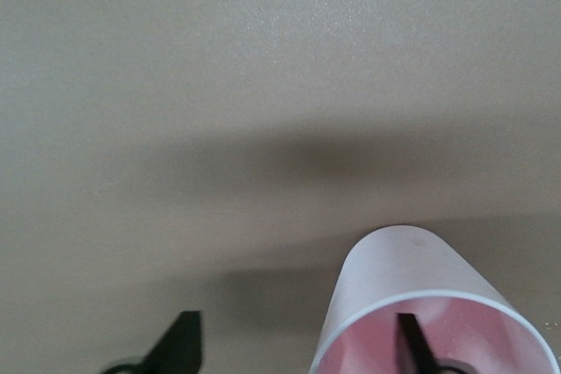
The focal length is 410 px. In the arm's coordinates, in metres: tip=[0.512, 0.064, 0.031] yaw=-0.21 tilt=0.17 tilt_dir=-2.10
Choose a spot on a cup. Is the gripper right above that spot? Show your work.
Cup: pixel (401, 271)
Where the gripper would land: (308, 278)
Gap right in the image ≈ 0.037 m
Gap up in the image ≈ 0.037 m
Image right, in the arm's axes = (cos(yaw), sin(yaw)) = (cos(-0.21), sin(-0.21)) = (0.978, -0.208)
Image up, in the arm's axes = (-sin(yaw), cos(yaw)) = (0.208, 0.978)
Move = gap right * image right + gap up * image up = 0.037 * (0.978, -0.208) + 0.037 * (0.208, 0.978) = (0.044, 0.028) m
Goal = tip + move = (0.512, 0.064) + (0.044, 0.028) = (0.556, 0.092) m
Length of the move = sqrt(0.044^2 + 0.028^2) = 0.052 m
Lined up (within 0.02 m)? 0.052 >= 0.02, so no
